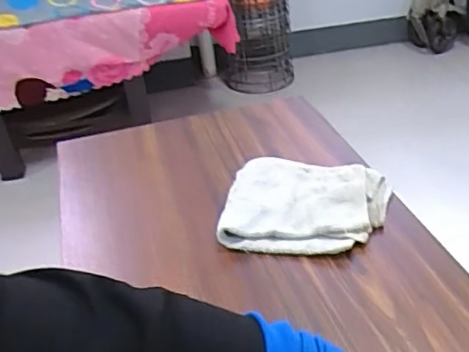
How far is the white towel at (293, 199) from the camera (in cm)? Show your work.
Endpoints: (225, 201), (385, 215)
Actual size ≈ 19.5 cm
Apparent size = √((385 - 225)² + (215 - 201)²) = 161 px
Focal length ≈ 570 px
Depth = focal length × actual size / apparent size = 570 × 19.5 / 161 = 69.0 cm
